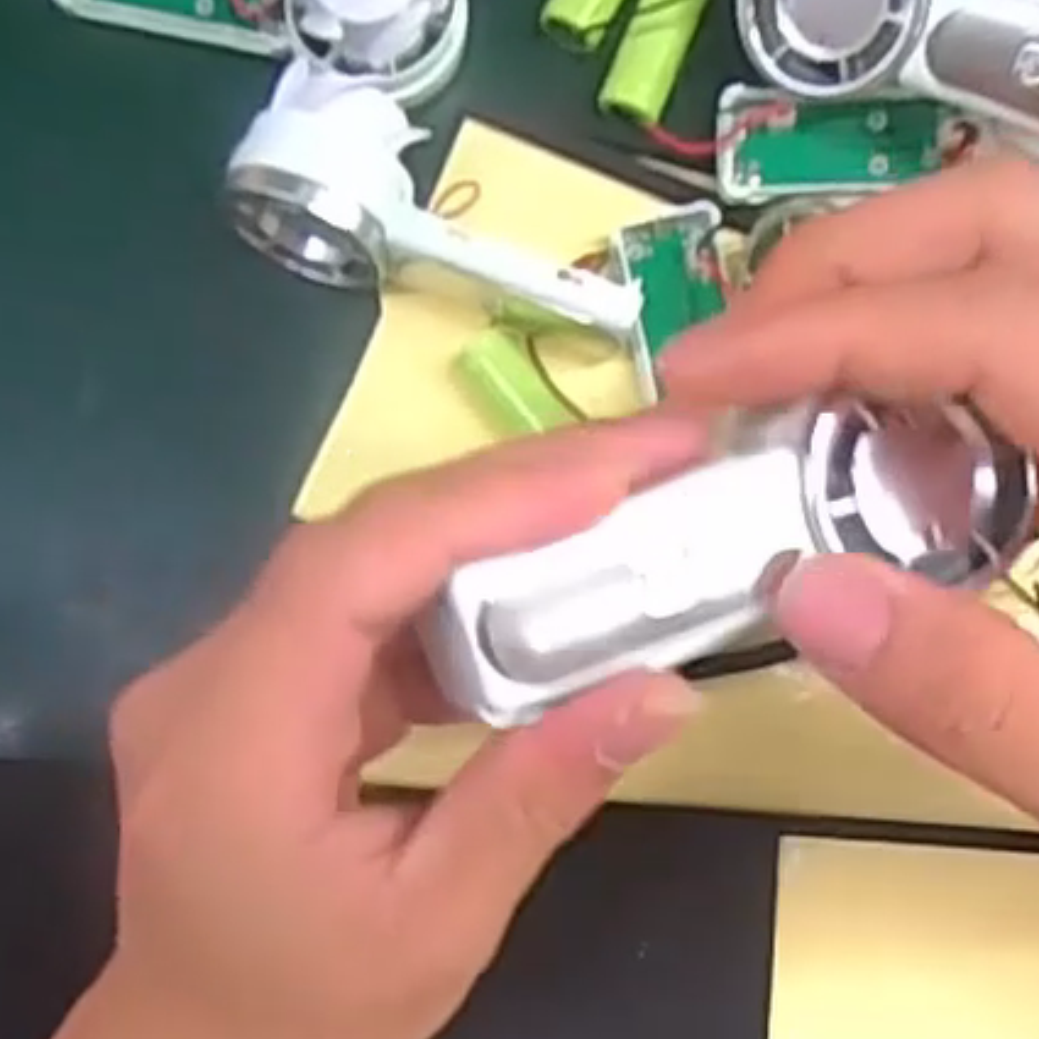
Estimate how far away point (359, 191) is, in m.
0.304
